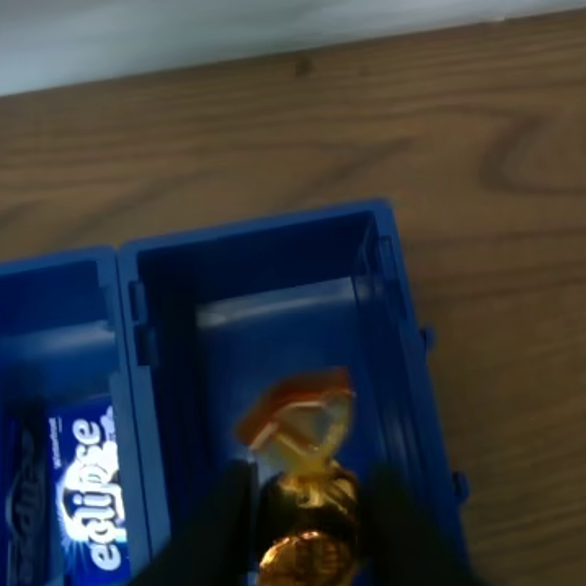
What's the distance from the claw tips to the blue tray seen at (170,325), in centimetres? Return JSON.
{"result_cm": 12.7}
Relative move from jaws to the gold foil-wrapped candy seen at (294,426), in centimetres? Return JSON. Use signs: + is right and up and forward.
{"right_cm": -0.4, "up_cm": 1.5, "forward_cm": -0.7}
